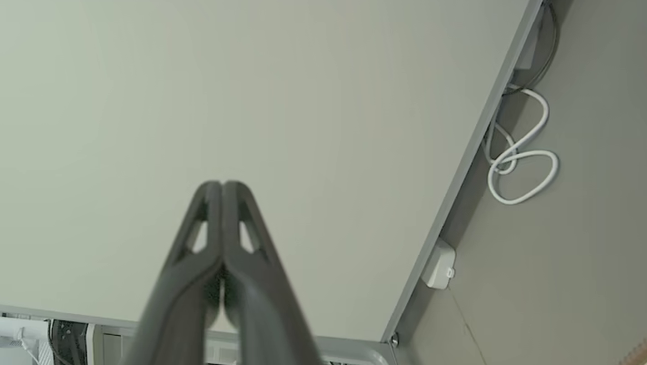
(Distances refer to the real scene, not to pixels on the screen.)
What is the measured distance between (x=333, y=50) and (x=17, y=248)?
2.377 feet

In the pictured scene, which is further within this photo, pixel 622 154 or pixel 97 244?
pixel 97 244

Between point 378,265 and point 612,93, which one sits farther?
point 378,265

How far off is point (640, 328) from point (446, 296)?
1.428ft

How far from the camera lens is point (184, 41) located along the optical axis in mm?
666

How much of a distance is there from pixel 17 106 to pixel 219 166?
14.20 inches

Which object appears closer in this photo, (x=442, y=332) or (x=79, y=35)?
(x=79, y=35)

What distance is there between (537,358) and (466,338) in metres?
0.183

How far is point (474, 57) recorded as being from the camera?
774 millimetres

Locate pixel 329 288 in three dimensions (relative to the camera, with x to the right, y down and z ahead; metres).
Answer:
(0.008, 0.230, 0.995)

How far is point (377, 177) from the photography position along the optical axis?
861mm

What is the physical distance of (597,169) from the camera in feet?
2.293

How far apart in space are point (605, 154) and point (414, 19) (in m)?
0.323

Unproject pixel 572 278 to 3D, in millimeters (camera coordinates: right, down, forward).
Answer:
(348, 138, 720)

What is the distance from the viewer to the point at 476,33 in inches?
29.66

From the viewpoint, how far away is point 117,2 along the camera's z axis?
0.615 m

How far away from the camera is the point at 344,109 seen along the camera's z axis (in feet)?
2.556

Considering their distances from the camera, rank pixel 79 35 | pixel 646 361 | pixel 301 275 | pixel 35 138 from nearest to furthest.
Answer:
pixel 646 361 → pixel 79 35 → pixel 35 138 → pixel 301 275

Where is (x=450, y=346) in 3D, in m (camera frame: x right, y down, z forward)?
(0.249, 0.332, 0.981)

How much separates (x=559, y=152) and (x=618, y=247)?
17.6 centimetres

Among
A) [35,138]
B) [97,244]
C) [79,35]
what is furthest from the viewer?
[97,244]

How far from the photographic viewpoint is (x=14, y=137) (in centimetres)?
68.6

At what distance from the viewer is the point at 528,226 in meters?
0.817
